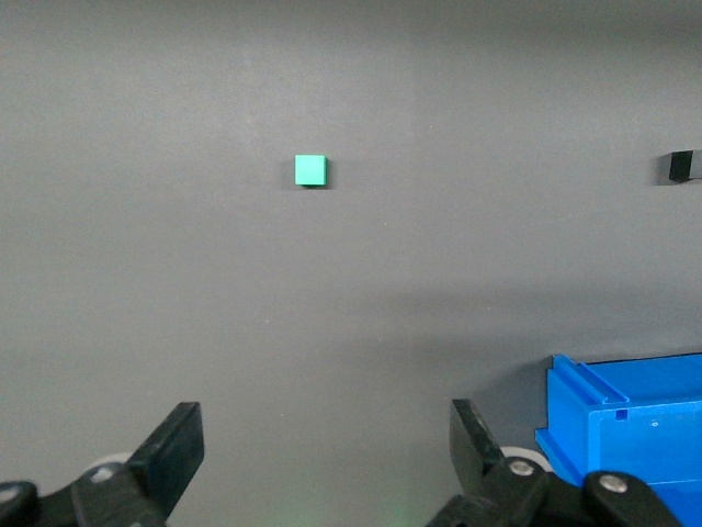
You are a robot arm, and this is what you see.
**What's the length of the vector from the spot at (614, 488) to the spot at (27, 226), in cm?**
69.4

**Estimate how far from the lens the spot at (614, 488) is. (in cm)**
9.4

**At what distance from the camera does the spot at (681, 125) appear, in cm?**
53.9

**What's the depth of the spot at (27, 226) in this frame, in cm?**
56.6

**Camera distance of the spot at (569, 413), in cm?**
53.0

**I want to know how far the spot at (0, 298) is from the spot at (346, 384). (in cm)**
49.7

